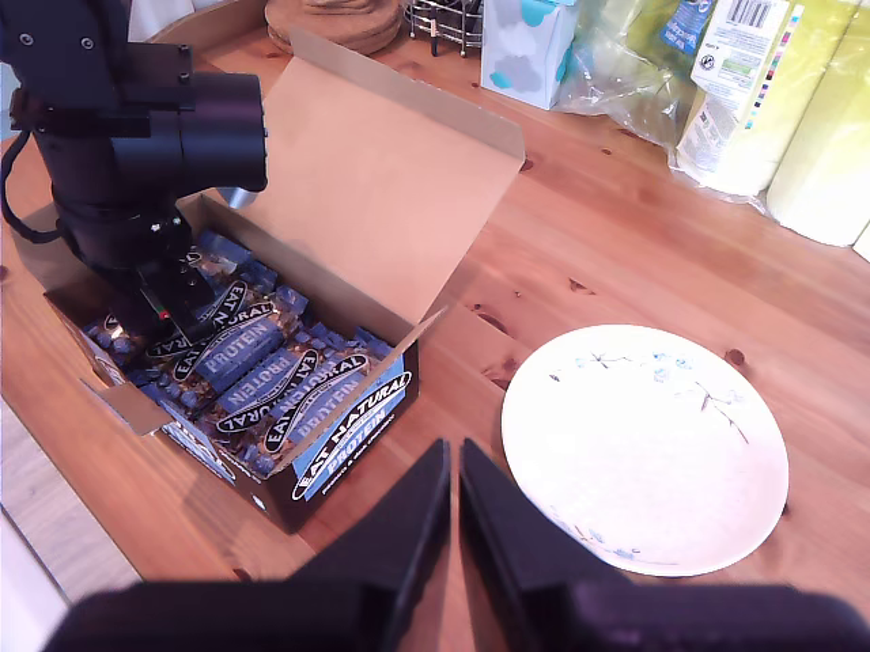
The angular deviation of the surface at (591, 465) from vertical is 89 deg.
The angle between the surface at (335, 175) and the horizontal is 28 deg.
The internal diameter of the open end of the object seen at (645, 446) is 177 mm.
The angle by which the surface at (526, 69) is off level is 87 deg.
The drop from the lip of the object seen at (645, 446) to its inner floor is 26 mm.
